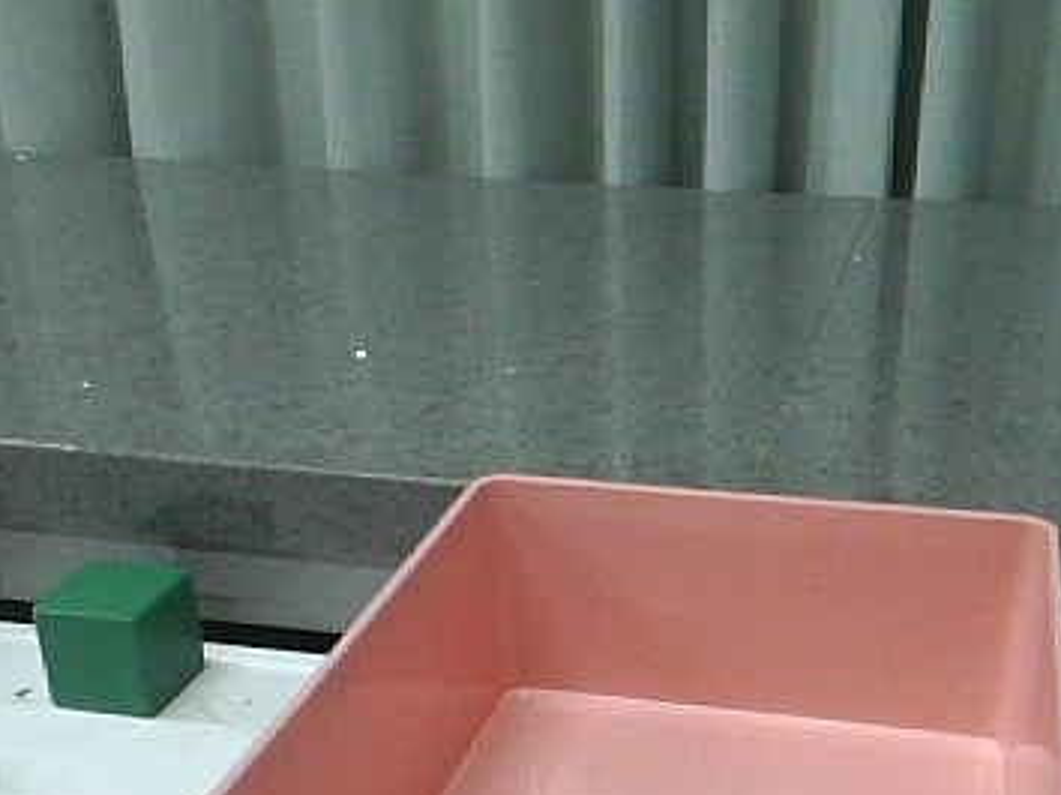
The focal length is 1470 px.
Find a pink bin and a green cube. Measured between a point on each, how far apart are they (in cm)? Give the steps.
Pink bin: pixel (594, 667), depth ≈ 63.8 cm
Green cube: pixel (115, 628), depth ≈ 62.3 cm
Difference across the image ≈ 20.1 cm
Depth difference = 63.8 − 62.3 = 1.5 cm
Distance = √(difference across the image² + depth difference²) = √(20.1² + 1.5²) = 20.2 cm
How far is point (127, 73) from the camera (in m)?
1.272
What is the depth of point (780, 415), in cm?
71.2
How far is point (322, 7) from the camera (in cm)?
119.7
